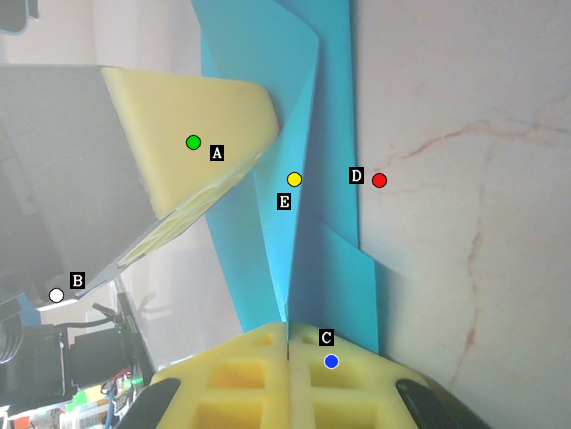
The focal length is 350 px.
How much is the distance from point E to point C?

4.3 cm

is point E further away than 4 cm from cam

yes

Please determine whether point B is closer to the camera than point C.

no

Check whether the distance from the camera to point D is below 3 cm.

no

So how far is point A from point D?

4.4 cm

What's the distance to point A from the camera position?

8.3 cm

